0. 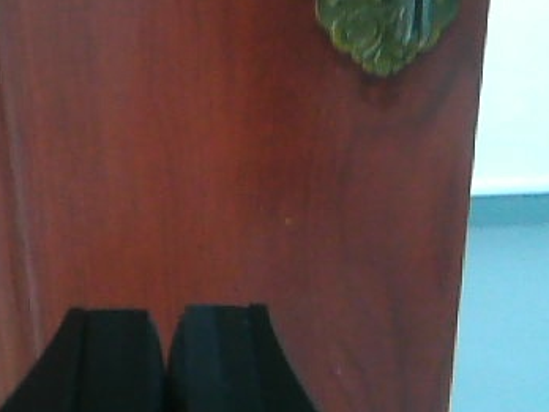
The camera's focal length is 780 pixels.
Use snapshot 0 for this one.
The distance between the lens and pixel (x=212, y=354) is 9.8 centimetres.
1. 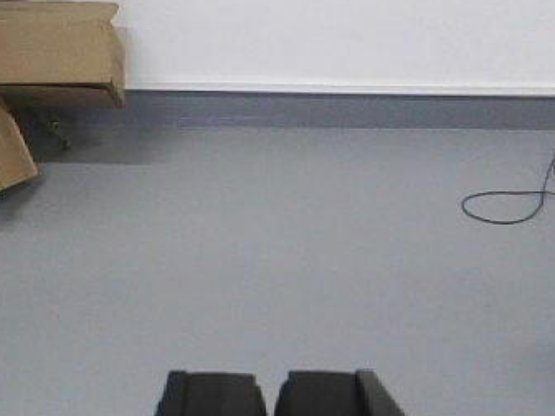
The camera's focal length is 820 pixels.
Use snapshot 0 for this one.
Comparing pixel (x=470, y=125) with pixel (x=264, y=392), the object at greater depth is pixel (x=470, y=125).
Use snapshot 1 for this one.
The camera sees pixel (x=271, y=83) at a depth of 228.9 centimetres.
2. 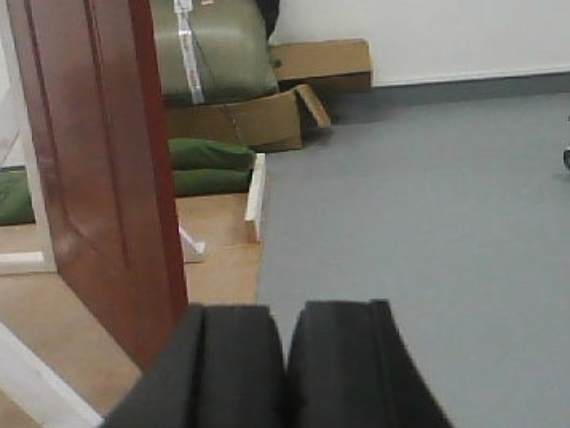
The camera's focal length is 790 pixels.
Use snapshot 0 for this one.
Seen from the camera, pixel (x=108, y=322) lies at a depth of 10.2 centimetres.
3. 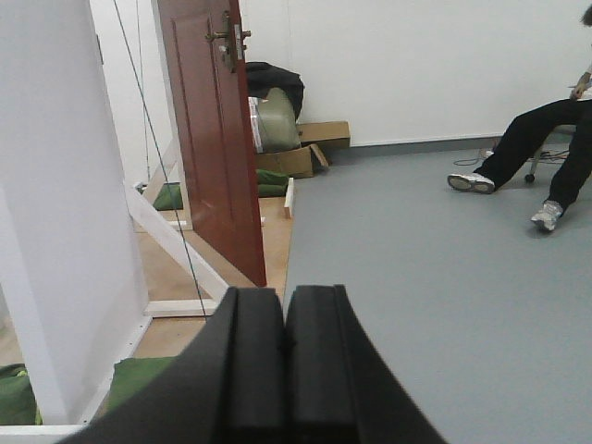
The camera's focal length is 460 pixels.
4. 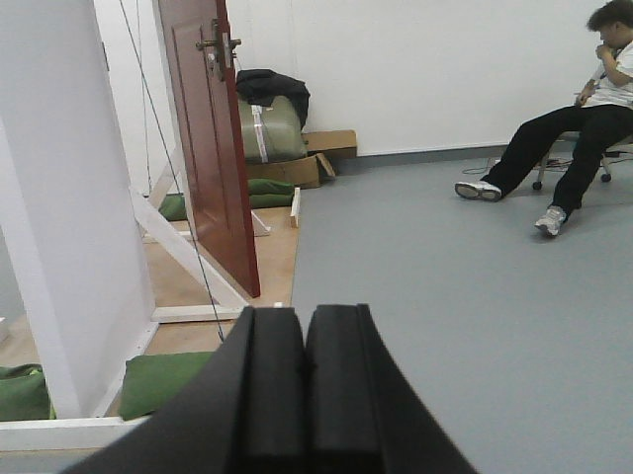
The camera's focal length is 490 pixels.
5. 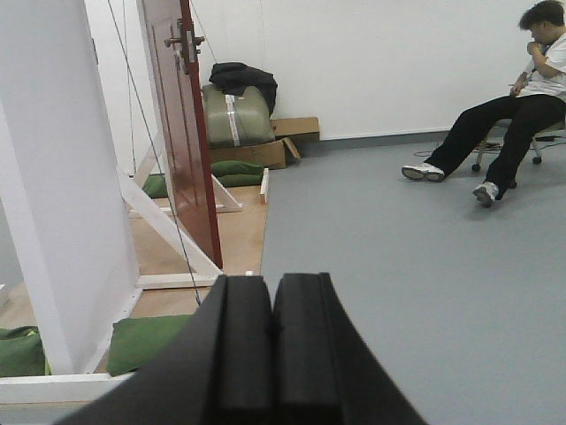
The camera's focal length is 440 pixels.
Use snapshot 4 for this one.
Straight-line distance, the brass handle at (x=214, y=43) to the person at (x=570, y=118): 212.9 centimetres.
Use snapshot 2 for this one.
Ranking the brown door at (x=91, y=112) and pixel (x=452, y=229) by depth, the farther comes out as pixel (x=452, y=229).
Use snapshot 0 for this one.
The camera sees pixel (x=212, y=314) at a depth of 10.6 centimetres.
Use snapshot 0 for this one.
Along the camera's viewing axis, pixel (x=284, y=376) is 9.6 centimetres out.
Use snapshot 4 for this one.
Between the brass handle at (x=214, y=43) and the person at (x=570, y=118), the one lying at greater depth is the person.
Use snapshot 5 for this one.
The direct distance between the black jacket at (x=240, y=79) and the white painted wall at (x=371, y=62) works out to 120.3 centimetres.
